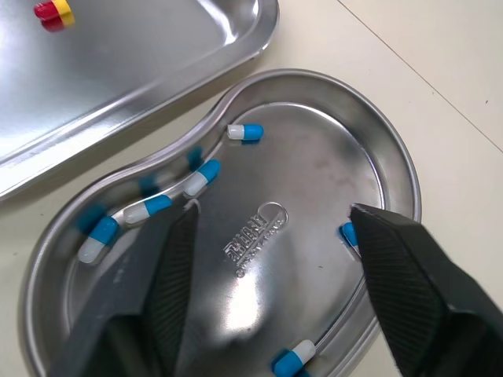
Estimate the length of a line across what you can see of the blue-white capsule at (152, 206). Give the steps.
True size ≈ 2.0 cm
Endpoints: (124, 218), (170, 199)
Size in pixels = √((170 − 124)² + (218 − 199)²) = 50 px
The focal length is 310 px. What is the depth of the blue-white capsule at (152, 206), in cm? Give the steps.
Depth = focal length × true size / size in pixels = 310 × 2.0 / 50 = 12.4 cm
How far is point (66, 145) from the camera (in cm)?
11.6
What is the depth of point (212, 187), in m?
0.146
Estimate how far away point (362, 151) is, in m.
0.167
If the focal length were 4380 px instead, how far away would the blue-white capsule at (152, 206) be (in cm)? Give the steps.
Depth = focal length × true size / size in pixels = 4380 × 2.0 / 50 = 175.2 cm
